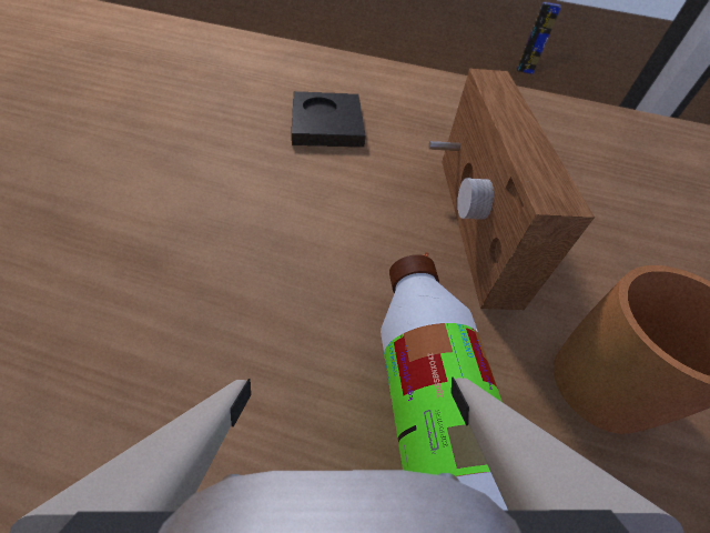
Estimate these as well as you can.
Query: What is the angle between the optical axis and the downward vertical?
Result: about 40 deg
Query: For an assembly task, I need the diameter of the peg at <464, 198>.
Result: about 1 inch
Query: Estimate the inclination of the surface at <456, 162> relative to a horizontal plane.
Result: about 90 deg
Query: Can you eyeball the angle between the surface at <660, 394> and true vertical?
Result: about 1 deg
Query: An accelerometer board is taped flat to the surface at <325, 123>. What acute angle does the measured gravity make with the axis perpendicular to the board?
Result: about 0 deg
